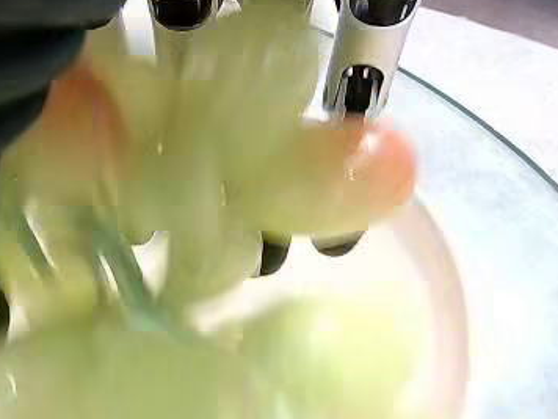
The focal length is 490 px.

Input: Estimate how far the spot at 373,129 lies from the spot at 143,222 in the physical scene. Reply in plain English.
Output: About 0.061 m.
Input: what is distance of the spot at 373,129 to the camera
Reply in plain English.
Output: 0.128 m, roughly.
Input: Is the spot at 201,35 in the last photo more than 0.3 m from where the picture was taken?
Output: no
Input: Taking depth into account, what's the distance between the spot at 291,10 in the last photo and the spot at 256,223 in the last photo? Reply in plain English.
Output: It comes to 0.049 m.
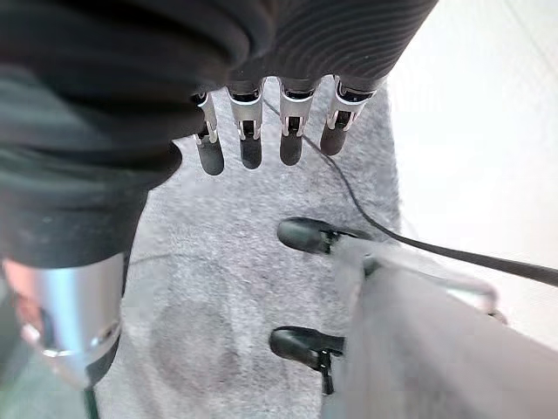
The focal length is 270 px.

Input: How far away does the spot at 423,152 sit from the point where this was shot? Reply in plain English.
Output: About 0.563 m.
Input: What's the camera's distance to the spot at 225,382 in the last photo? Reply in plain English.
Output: Looks like 0.640 m.
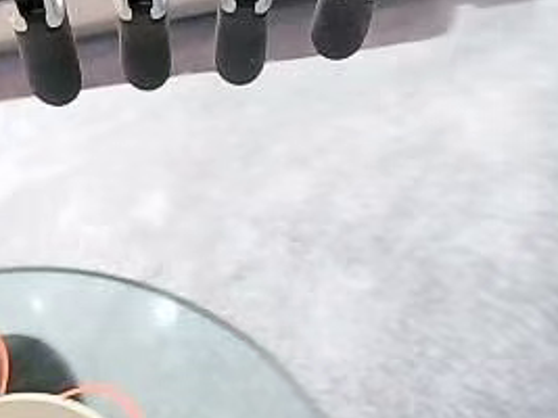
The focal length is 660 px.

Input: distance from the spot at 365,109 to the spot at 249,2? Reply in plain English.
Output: About 0.887 m, straight-line.
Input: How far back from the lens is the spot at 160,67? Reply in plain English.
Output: The camera is 0.182 m from the spot at 160,67.
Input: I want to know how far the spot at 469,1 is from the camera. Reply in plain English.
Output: About 1.162 m from the camera.
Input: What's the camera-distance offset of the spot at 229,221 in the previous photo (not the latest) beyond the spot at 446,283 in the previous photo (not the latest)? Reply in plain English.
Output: The spot at 229,221 in the previous photo (not the latest) is 0.398 m farther back.
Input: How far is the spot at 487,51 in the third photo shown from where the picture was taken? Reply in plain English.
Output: Around 1.060 m.
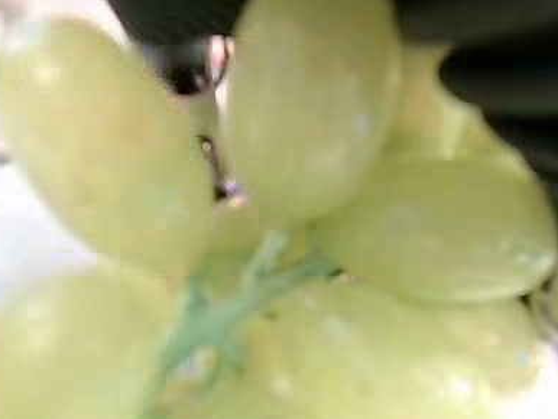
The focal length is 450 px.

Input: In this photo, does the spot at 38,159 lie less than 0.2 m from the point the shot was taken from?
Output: yes
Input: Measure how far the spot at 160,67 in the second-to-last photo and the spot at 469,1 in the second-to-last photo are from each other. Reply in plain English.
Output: That's roughly 1.079 m.
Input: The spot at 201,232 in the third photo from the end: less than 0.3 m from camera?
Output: no
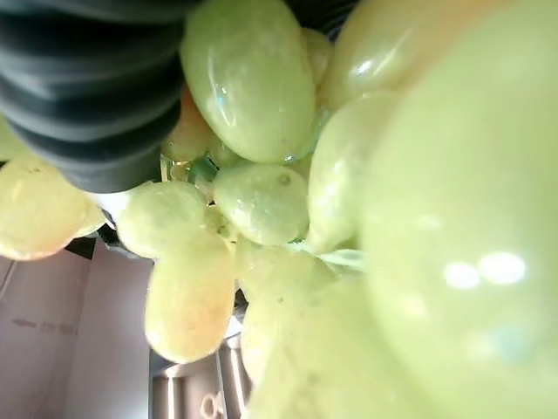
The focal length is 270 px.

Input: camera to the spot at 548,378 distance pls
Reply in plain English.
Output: Depth: 0.036 m.
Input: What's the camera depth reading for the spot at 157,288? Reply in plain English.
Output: It's about 0.079 m away.
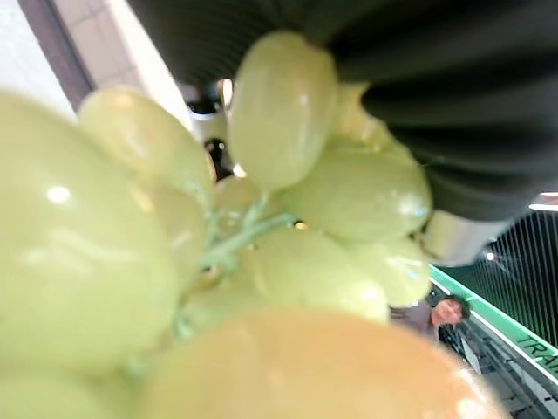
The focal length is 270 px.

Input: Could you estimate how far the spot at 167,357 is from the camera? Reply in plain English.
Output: I'd estimate 0.063 m.
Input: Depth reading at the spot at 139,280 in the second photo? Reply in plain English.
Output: The camera is 0.653 m from the spot at 139,280 in the second photo.
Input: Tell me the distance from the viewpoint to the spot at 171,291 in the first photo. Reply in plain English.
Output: The spot at 171,291 in the first photo sits about 0.134 m away.
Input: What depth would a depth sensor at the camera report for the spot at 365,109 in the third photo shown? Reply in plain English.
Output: 1.043 m.
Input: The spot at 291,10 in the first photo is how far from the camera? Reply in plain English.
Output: I'd say 0.112 m.
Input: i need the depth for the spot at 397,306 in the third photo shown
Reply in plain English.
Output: It's roughly 0.781 m from the lens.
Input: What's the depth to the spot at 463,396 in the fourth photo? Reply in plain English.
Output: I'd say 0.072 m.
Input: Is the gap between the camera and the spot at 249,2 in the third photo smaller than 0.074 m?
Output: no
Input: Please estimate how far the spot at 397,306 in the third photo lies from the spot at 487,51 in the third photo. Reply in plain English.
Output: Somewhere around 0.478 m.
